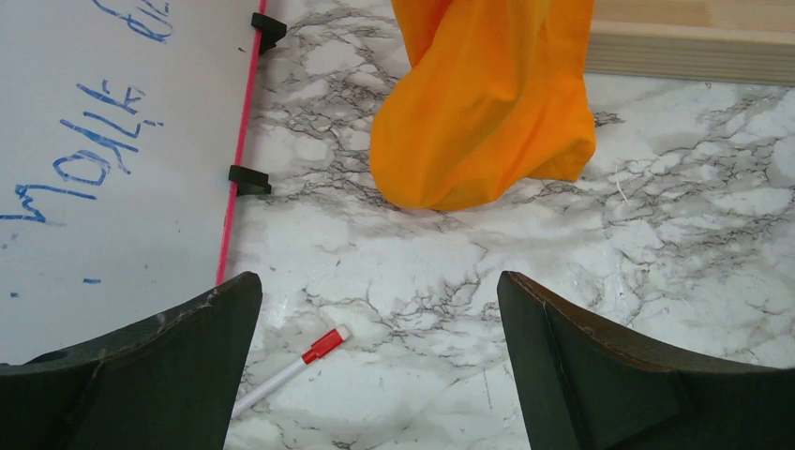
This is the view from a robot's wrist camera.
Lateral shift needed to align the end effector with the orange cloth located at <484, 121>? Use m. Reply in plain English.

My estimate is 0.053m to the right.

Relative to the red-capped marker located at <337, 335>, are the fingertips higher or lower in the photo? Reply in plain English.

The fingertips are higher in the photo.

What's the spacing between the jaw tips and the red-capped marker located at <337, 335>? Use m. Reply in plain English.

Approximately 0.182m.

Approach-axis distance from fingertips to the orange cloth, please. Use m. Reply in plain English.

Roughly 0.105m.

